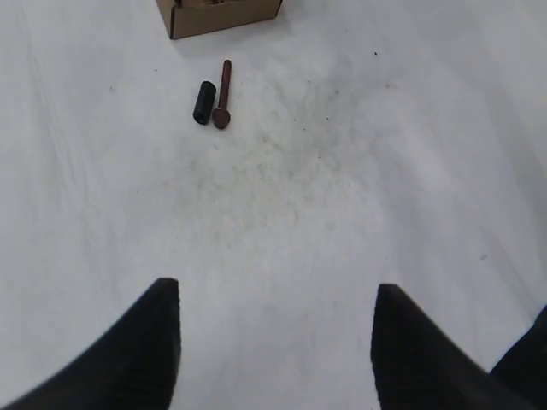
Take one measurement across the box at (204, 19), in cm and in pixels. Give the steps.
True span ≈ 12.3 cm
Edge pixels: (163, 19), (270, 19)
Apparent span = 270 - 163 = 107 px
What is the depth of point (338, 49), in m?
0.505
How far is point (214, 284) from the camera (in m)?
0.353
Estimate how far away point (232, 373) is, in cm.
32.8
